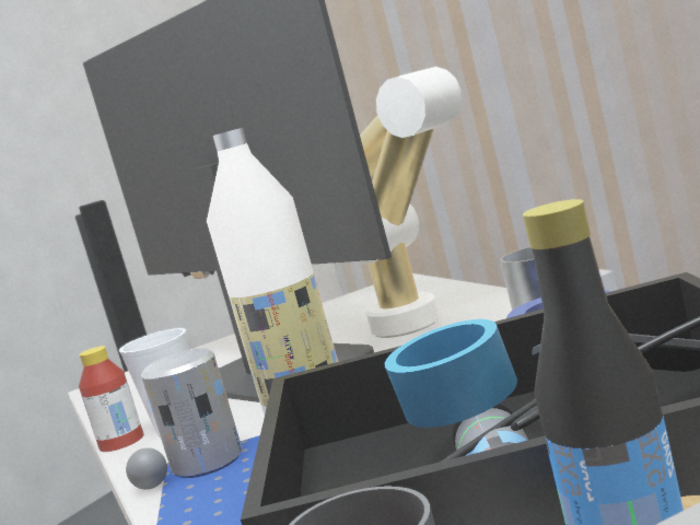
Question: Is the surface at x=664, y=430 at a shallower depth than the surface at x=423, y=322?
A. No B. Yes
Answer: B

Question: Which one is more distant from the lens: the bottle at pixel x=108, y=401 or the can at pixel x=191, y=412?
A. the bottle B. the can
Answer: A

Question: how much further is the surface at x=186, y=135 than the ball at pixel x=147, y=468 from the cam
A. 9.9 cm B. 48.8 cm C. 16.9 cm D. 28.7 cm
Answer: D

Question: What's the distance to the monitor at pixel x=282, y=120 from the camera position?
A. 47.4 cm B. 99.4 cm
Answer: B

Question: Judging by depth only, is the surface at x=114, y=139 nearer to the viewer than the surface at x=346, y=247?
A. No B. Yes
Answer: A

Question: distance camera the surface at x=512, y=465
A. 108.7 cm B. 29.1 cm C. 56.2 cm
Answer: C

Question: Kindly provide the distance between the bottle at pixel x=108, y=401 and the monitor at pixel x=282, y=120.
A. 37.2 cm B. 61.8 cm
Answer: A

Question: Length of the straight line joining the ball at pixel x=147, y=468 and the can at pixel x=191, y=412?
A. 6.8 cm B. 18.5 cm C. 30.6 cm D. 11.2 cm
Answer: A

